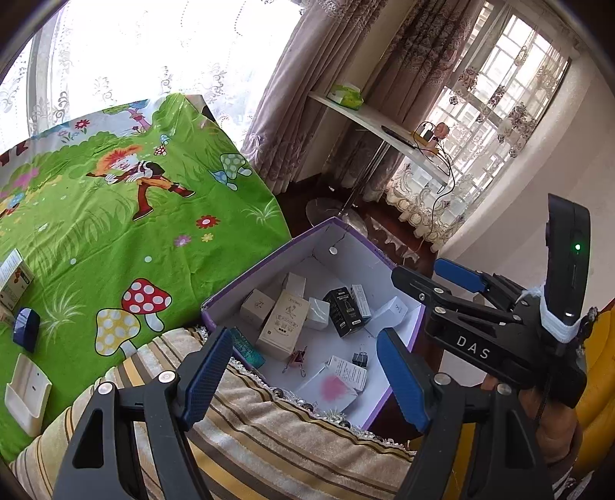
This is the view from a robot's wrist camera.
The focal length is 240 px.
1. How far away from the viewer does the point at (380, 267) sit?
Its depth is about 436 mm.
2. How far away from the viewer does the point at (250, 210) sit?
Its depth is about 364 mm.
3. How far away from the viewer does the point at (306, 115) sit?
Its depth is about 956 mm.
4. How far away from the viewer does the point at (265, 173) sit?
Its depth is about 1089 mm.
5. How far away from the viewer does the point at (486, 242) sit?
Its depth is about 1060 mm.
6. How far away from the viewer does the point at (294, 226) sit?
Its depth is about 1322 mm.
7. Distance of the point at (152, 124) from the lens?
The camera is 415 mm from the point at (152, 124).
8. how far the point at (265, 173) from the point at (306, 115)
Looks like 349 mm.
